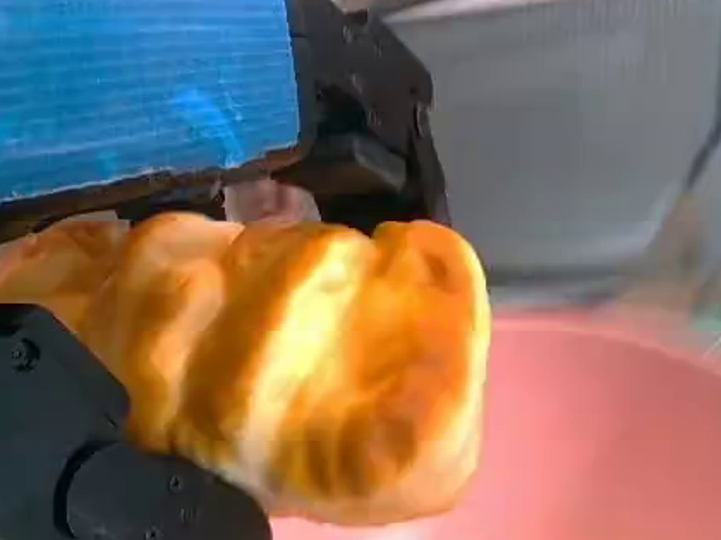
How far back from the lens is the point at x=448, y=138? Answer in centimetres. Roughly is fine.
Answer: It's 89 cm away.
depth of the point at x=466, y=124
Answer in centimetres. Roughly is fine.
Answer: 87 cm from the camera.
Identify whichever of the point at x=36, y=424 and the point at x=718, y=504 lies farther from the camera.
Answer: It's the point at x=718, y=504.
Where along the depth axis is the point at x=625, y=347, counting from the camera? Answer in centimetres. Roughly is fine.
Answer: It's roughly 25 cm from the lens.
